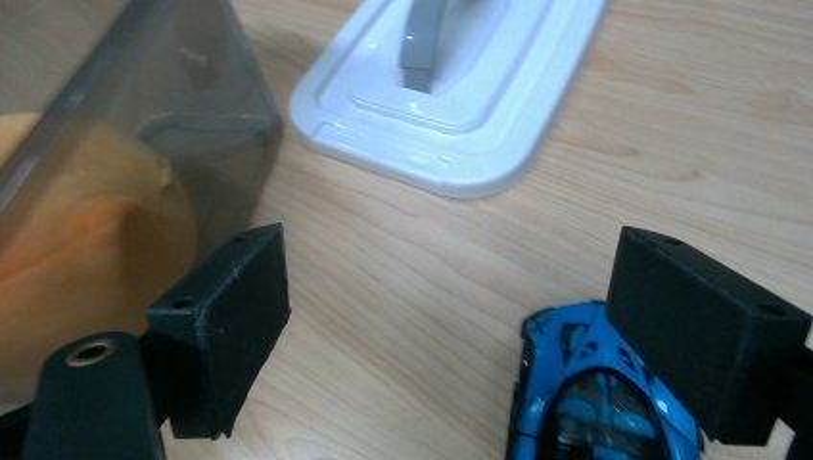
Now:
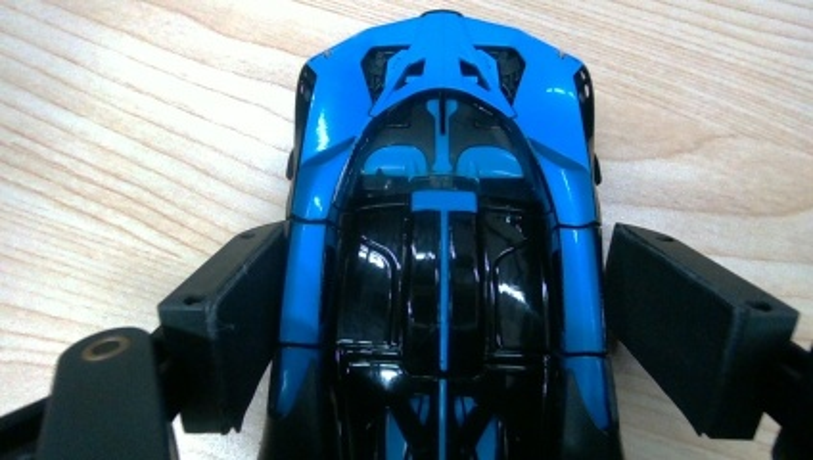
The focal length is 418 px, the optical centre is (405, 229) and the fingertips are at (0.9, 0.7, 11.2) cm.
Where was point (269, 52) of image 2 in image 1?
[489, 293]
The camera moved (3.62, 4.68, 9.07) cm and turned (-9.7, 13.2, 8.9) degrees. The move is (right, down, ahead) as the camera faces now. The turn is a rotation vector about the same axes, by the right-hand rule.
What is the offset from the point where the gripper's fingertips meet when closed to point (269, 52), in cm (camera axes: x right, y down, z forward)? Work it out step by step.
In image 1: (489, 293)
Lens distortion: small
Corrected for the turn = (489, 293) rotated by (9.7, -13.2, -8.9) degrees = (395, 215)
Shift in y = 215 - 52 = 163 px
Pixels from centre = 215 - 229 = -14 px
Depth = (focal length × move down - pixels from centre × move ahead) / shift = (418 × 4.68 - (-14) × 9.07) / 163 = (1956.24 - (-126.98)) / 163 = 2083.22 / 163 = 12.8 cm
Right of the camera = (x - centre x) × depth / focal length = (269 - 405) × 12.8 / 418 = -4.2 cm
Down from the camera = (y - centre y) × depth / focal length = (52 - 229) × 12.8 / 418 = -5.4 cm
From the fingertips = (right, down, depth) - fingertips = (-4.2, -5.4, 12.8) - (0.9, 0.7, 11.2) = (-5.1, -6.1, 1.6) cm
Would the fingertips close on that exact spot? no
